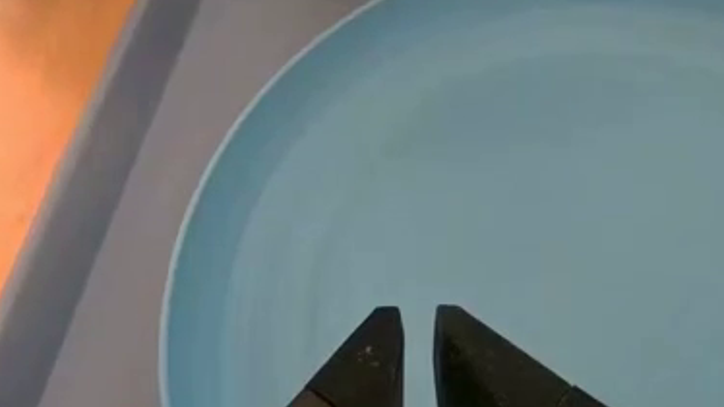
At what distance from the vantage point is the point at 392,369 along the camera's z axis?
0.079 meters

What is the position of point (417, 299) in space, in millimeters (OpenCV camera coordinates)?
(18, 32, 209)

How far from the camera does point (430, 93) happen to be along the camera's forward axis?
245 millimetres

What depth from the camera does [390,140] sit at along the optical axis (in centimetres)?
24.0

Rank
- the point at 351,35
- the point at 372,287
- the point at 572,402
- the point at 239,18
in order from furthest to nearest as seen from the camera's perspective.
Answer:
the point at 239,18
the point at 351,35
the point at 372,287
the point at 572,402

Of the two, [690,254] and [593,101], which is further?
[593,101]

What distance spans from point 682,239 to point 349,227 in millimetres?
110

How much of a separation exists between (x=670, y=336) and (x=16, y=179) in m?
0.289

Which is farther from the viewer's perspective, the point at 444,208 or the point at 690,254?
the point at 444,208

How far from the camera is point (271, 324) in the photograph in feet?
0.698

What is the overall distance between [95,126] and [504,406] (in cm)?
25.2

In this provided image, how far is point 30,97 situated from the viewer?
328 mm

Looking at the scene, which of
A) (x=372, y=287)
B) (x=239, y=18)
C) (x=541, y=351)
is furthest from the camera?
(x=239, y=18)

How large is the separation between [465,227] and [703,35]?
10.5 cm

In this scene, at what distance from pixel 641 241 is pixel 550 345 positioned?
45 mm

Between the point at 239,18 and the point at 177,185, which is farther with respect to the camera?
the point at 239,18

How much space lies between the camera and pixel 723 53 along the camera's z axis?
0.702ft

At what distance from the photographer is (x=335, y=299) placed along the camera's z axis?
216mm

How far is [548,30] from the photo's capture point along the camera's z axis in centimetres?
24.0

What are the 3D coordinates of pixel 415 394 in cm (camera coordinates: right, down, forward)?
(1.7, 6.0, 19.3)

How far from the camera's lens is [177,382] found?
7.38 inches

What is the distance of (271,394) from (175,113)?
5.82 inches

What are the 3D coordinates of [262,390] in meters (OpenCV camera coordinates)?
(-0.032, 0.061, 0.201)
